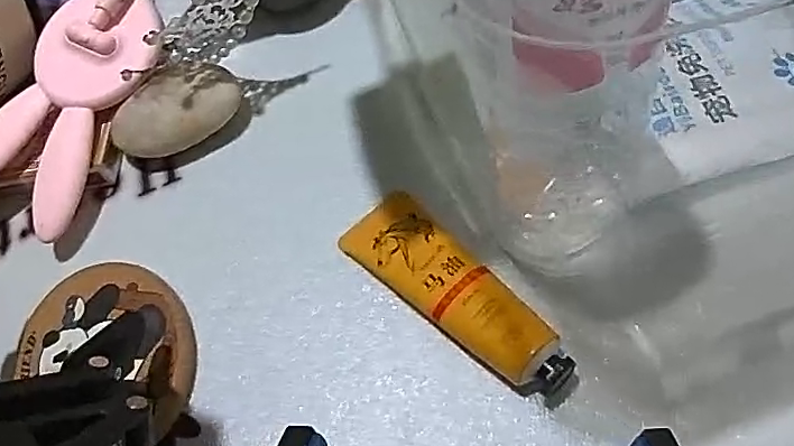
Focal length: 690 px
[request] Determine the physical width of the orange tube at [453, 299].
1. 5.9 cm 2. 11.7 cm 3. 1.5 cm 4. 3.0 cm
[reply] 4
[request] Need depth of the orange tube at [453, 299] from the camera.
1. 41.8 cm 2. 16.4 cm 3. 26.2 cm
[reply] 3
